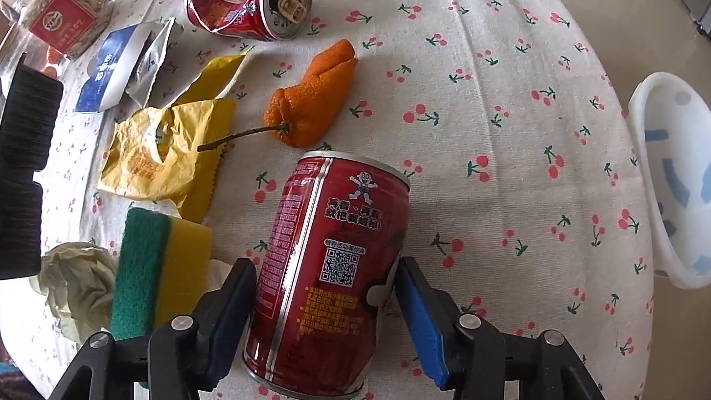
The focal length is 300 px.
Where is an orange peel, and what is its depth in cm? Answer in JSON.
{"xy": [315, 98], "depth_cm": 14.7}
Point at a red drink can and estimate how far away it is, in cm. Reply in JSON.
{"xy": [329, 259], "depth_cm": 9.3}
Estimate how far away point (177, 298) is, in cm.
11.8
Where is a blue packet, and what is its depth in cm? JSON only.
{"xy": [113, 72], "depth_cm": 19.2}
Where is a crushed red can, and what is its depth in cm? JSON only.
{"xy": [246, 2], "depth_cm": 16.3}
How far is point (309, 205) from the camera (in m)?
0.10
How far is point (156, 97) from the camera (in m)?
0.21
